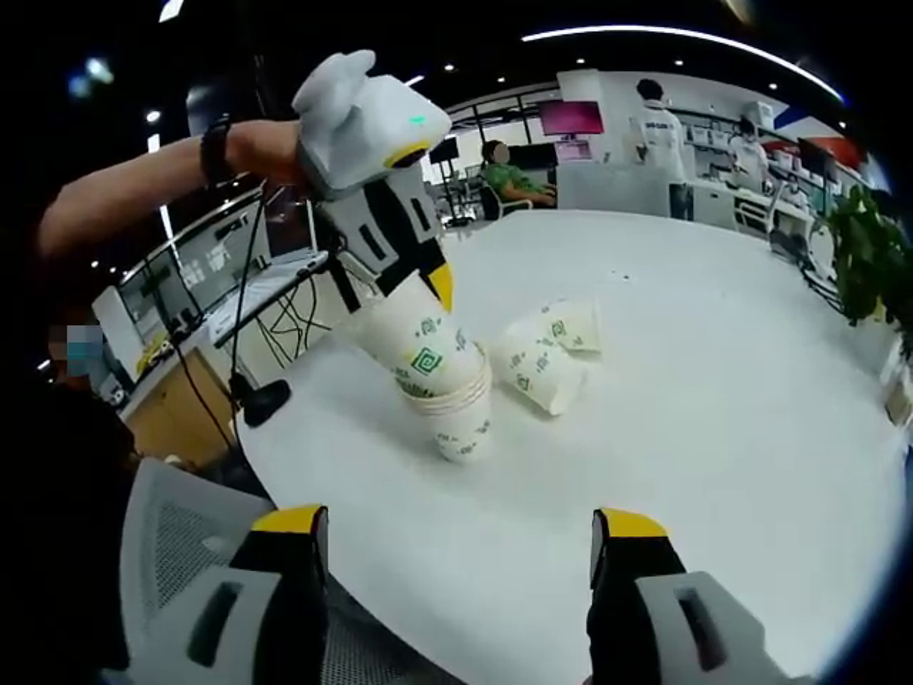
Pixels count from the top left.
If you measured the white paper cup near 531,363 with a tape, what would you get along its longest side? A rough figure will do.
Approximately 9 centimeters
